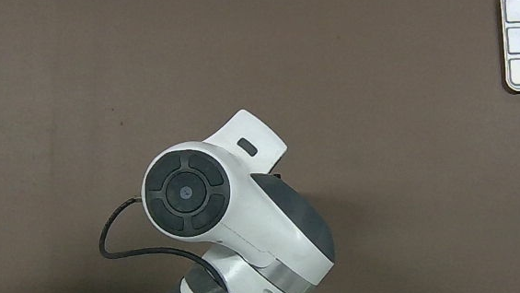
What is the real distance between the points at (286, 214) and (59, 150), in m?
0.461
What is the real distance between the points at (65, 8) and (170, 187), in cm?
51.5
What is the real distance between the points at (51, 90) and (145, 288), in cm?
29.7
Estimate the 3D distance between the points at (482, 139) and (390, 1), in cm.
23.1
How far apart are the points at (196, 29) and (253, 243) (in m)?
0.468
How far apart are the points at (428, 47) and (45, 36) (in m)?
0.530
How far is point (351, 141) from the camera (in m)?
0.859
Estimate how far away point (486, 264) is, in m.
0.844
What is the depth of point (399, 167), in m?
0.854
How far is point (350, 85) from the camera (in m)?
0.867
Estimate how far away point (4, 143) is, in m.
0.850
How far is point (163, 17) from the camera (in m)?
0.878
